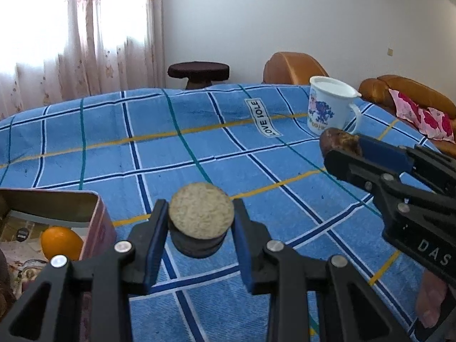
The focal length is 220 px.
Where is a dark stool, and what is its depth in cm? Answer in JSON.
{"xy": [200, 73], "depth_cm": 191.7}
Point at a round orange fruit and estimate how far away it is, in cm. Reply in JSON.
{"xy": [58, 240], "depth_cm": 14.0}
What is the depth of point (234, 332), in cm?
11.0
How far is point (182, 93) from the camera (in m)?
0.377
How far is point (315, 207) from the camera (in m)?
0.209
